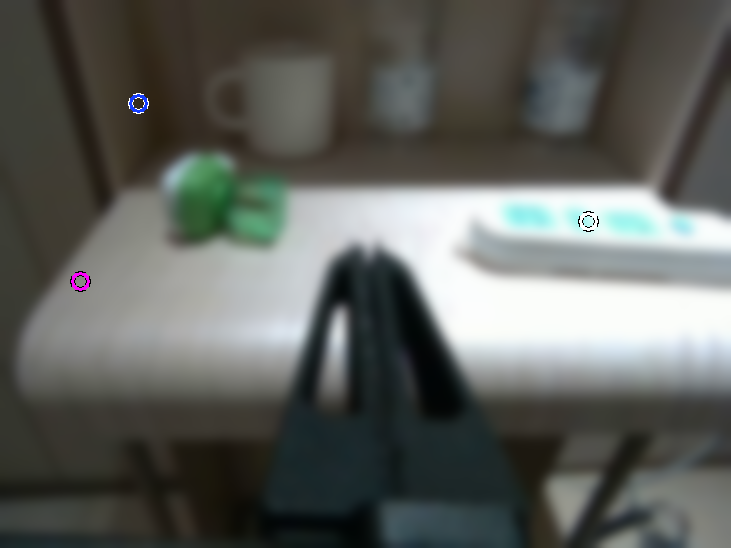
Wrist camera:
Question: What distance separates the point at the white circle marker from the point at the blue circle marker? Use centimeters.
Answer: 40.4 cm

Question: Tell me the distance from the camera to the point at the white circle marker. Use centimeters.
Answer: 33.6 cm

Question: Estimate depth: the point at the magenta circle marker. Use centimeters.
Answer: 31.5 cm

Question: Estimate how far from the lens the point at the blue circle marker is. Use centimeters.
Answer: 45.8 cm

